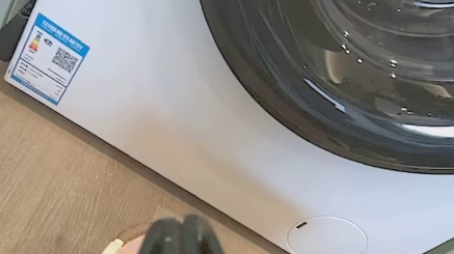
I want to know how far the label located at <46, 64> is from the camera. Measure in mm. I'd say 623 millimetres.
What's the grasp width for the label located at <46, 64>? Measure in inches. The label located at <46, 64>: about 2.7 inches.
